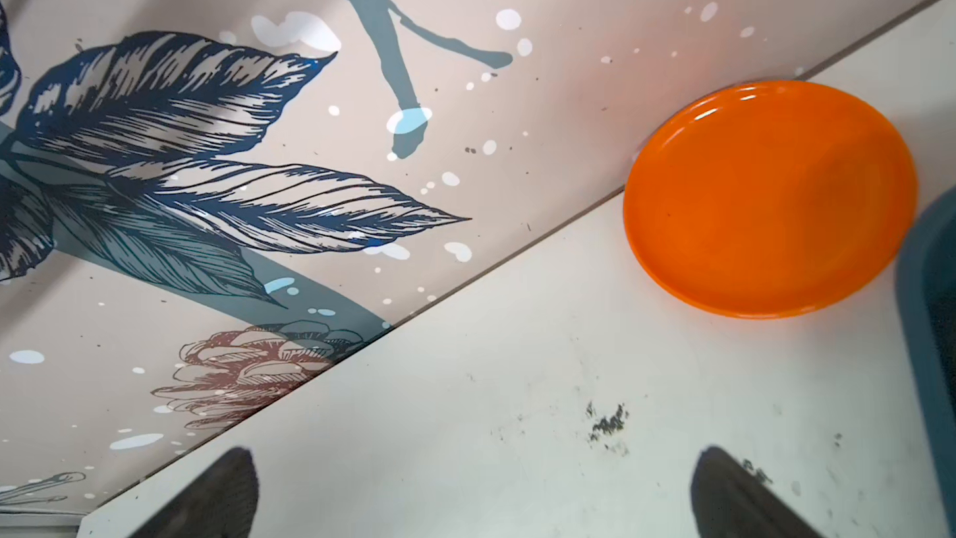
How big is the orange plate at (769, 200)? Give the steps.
Physical size ≈ 14.5 cm
Edges: (771, 81), (771, 318)
Size in pixels = 318 - 81 = 237 px
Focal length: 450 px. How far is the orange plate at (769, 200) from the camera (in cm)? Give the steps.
Distance = focal length × physical size / size in pixels = 450 × 14.5 / 237 = 27.5 cm
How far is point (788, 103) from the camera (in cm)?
27.8
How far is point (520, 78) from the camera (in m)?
0.286
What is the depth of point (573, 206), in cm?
37.0
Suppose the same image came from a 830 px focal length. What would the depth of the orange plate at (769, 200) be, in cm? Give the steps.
Distance = focal length × physical size / size in pixels = 830 × 14.5 / 237 = 50.8 cm
